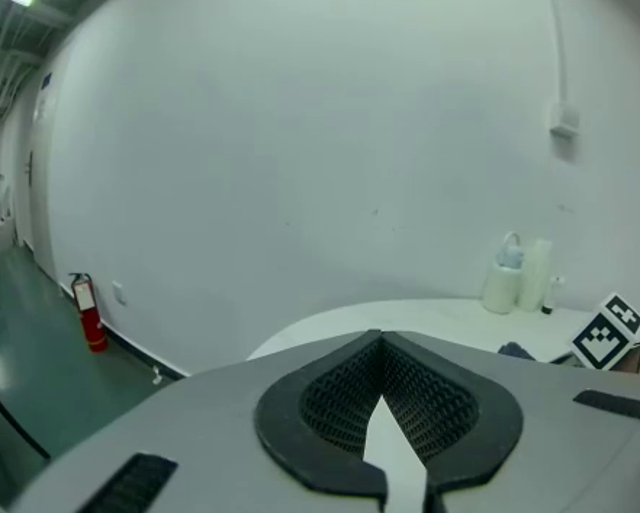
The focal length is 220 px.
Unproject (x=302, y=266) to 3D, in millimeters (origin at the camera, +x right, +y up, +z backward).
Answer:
(-51, -30, -653)

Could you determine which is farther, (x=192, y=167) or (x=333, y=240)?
(x=192, y=167)

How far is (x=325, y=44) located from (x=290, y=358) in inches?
28.17

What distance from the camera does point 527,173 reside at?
1.296 ft

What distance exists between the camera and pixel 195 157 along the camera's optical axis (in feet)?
2.163

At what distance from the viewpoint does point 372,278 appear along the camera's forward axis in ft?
1.981

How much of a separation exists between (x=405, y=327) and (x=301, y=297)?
340 mm

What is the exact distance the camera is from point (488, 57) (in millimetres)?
329

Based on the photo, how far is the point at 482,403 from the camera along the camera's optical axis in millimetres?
49

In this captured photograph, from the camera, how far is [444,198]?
0.487m

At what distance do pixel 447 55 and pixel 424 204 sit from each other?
16.66 inches

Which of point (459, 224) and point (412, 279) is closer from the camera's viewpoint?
point (459, 224)

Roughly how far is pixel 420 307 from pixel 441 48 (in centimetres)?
70.4

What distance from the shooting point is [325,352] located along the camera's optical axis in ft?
0.314

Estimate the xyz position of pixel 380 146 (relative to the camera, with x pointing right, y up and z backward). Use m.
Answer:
(0.146, 0.280, -0.496)

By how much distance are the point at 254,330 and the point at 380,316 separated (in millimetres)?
485

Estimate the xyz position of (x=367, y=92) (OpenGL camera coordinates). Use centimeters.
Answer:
(10.5, 42.2, -46.2)

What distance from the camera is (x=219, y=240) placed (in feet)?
2.335

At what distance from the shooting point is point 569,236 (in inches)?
15.51

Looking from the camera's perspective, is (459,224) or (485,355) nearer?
(485,355)

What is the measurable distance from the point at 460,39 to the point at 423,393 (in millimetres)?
759
